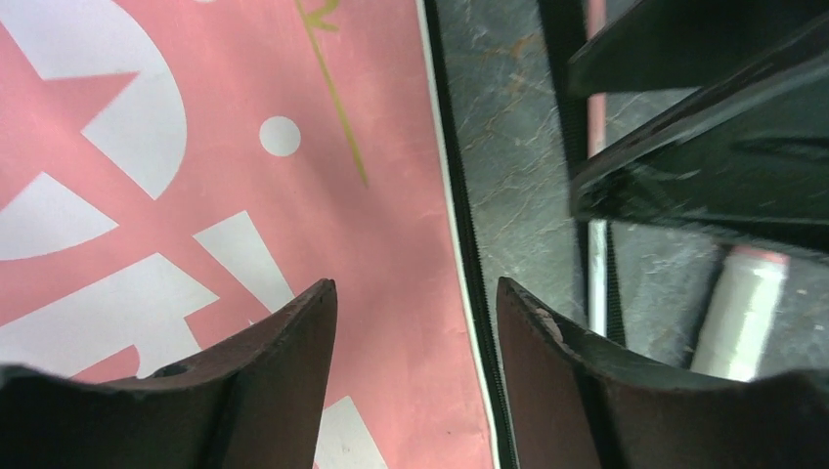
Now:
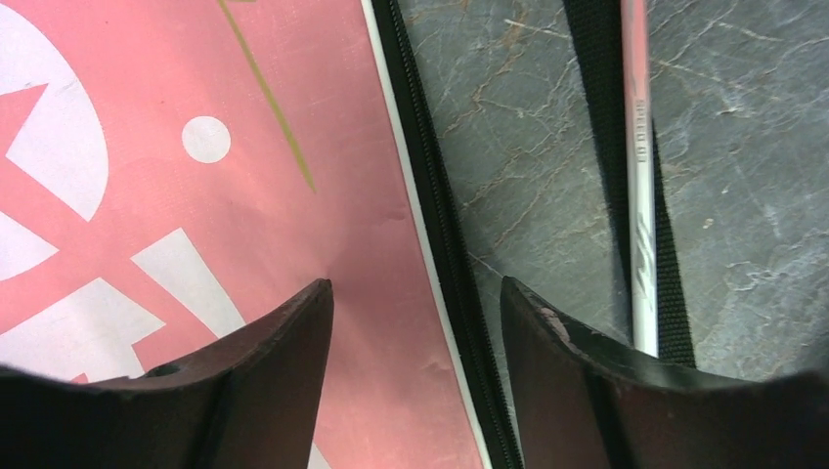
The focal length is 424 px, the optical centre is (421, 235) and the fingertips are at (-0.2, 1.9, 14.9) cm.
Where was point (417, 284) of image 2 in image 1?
[444, 264]
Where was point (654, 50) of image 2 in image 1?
[605, 109]
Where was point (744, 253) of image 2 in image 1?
[652, 248]
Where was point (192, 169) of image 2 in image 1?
[263, 160]
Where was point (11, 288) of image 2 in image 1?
[63, 260]
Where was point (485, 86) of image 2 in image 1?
[494, 119]
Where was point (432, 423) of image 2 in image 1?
[447, 378]
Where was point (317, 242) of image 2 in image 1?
[364, 229]
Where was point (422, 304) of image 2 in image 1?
[448, 280]
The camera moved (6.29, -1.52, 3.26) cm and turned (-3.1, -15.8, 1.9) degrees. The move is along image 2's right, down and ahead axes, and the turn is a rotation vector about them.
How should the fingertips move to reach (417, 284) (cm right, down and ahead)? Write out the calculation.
Match in image 1: (444, 264)
Lens distortion: small
Without the rotation = (444, 264) rotated by (3.1, 15.8, -1.9) degrees = (567, 239)
Disparity in x = 567 - 417 = 150 px
Pixels from centre = 567 - 421 = 146 px
Depth = (focal length · move right - pixels from centre · move ahead) / disparity = (424 · 6.29 - 146 · 3.26) / 150 = (2666.96 - 475.96) / 150 = 2191 / 150 = 14.6 cm
Right of the camera = (x - centre x) · depth / focal length = (417 - 421) · 14.6 / 424 = -0.1 cm
Down from the camera = (y - centre y) · depth / focal length = (284 - 235) · 14.6 / 424 = 1.7 cm
From the fingertips = (right, down, depth) - fingertips = (-0.1, 1.7, 14.6) - (-0.2, 1.9, 14.9) = (0.1, -0.2, -0.3) cm
Would the fingertips close on that exact spot? yes
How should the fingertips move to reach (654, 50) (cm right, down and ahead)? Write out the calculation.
Match in image 1: (605, 109)
Lens distortion: small
Without the rotation = (605, 109) rotated by (3.1, 15.8, -1.9) degrees = (768, 48)
Disparity in x = 768 - 654 = 114 px
Pixels from centre = 768 - 421 = 347 px
Depth = (focal length · move right - pixels from centre · move ahead) / disparity = (424 · 6.29 - 347 · 3.26) / 114 = (2666.96 - 1131.22) / 114 = 1535.74 / 114 = 13.5 cm
Right of the camera = (x - centre x) · depth / focal length = (654 - 421) · 13.5 / 424 = 7.4 cm
Down from the camera = (y - centre y) · depth / focal length = (50 - 235) · 13.5 / 424 = -5.9 cm
From the fingertips = (right, down, depth) - fingertips = (7.4, -5.9, 13.5) - (-0.2, 1.9, 14.9) = (7.6, -7.8, -1.4) cm
Would the fingertips close on that exact spot? no
